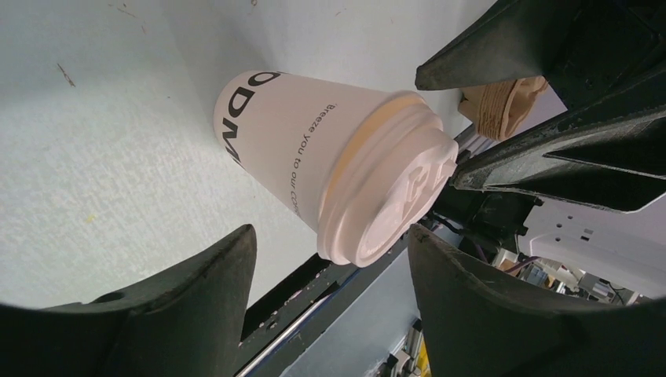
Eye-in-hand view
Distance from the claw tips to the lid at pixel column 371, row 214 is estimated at 2.2 cm.
